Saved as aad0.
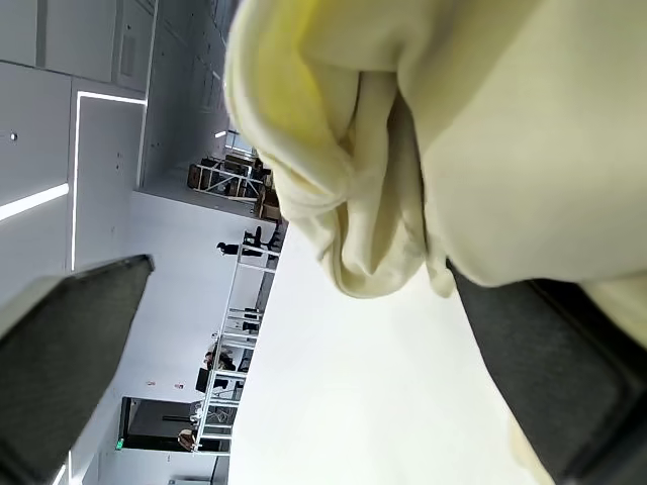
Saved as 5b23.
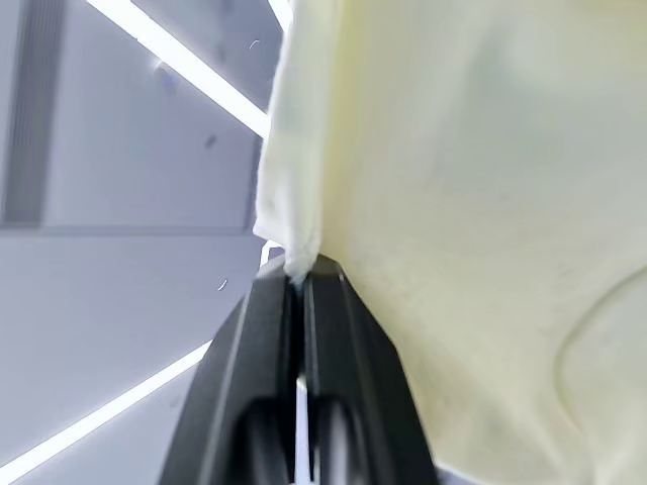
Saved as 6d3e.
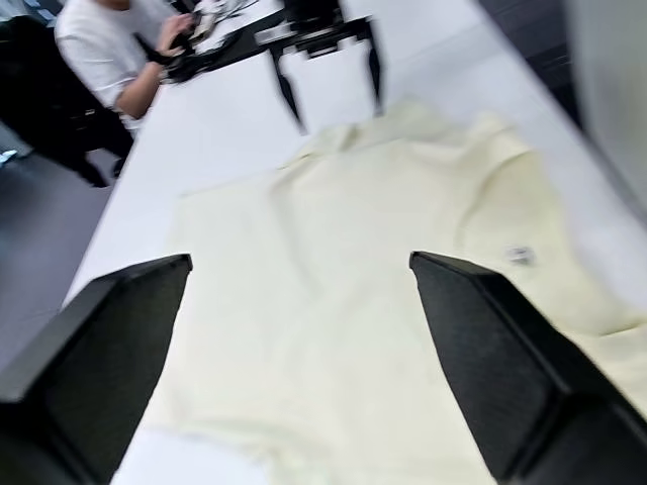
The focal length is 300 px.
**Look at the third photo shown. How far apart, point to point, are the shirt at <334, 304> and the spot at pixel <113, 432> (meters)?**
about 0.229 m

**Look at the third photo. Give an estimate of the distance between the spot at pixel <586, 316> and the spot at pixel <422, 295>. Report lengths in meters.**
about 0.170 m

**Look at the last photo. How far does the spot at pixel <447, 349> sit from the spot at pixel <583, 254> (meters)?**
about 0.199 m

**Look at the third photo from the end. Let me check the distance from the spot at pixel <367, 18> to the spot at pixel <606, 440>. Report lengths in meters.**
about 0.086 m

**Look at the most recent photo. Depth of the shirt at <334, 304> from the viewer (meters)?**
about 0.283 m

